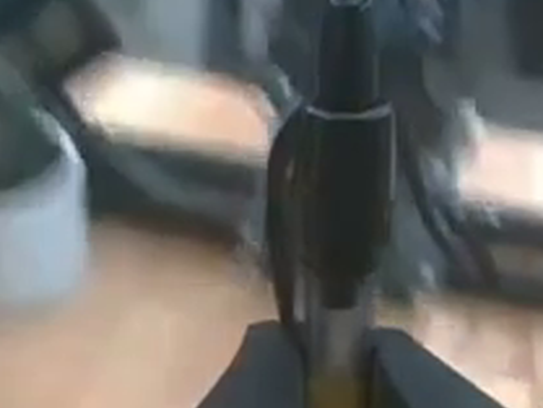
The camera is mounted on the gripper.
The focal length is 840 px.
**Q: distance between point x=128, y=167 and point x=323, y=406? [inches] A rough figure will do.**
approx 18in

**I want to know how far point x=229, y=14 is from the camera. [inches] A rough figure will do.**
It's 75in away.

**For my depth test, please say which of point x=323, y=406 and point x=128, y=167 is the farther object.**
Looks like point x=128, y=167.

**Which is farther out, point x=487, y=19 or point x=302, y=346?**
Point x=487, y=19 is further away.

**Camera-to-point x=175, y=229 range? [inches] A rough figure will do.**
Estimated at 21in.

**What's the camera's distance to point x=370, y=157? [inches] A rough figure will do.**
Somewhere near 4in.

